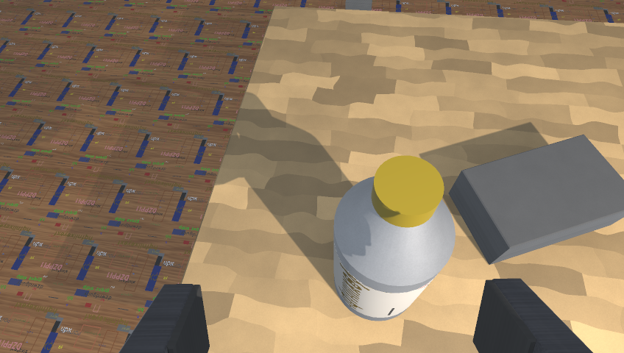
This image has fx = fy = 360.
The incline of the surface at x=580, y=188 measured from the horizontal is 0 deg.
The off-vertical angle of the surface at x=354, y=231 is 33 deg.
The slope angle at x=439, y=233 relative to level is 57 deg.
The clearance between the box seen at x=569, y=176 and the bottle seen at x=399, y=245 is 5.7 centimetres.
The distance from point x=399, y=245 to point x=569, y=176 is 19.5 centimetres.
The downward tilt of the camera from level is 59 deg.
